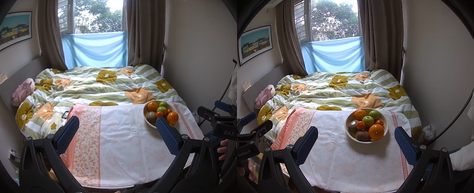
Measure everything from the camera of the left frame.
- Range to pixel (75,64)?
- 149.9 centimetres
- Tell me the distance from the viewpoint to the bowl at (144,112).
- 43.9 centimetres
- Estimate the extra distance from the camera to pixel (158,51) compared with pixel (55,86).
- 39.6 centimetres
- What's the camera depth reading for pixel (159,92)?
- 88.1 centimetres
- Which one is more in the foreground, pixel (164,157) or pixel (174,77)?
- pixel (164,157)
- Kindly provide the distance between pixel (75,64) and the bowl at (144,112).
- 153.1 centimetres
